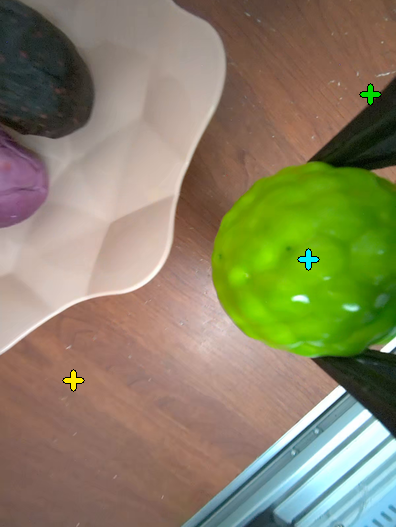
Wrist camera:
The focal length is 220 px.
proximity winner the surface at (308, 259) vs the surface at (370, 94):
The surface at (308, 259).
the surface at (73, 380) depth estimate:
7.4 in.
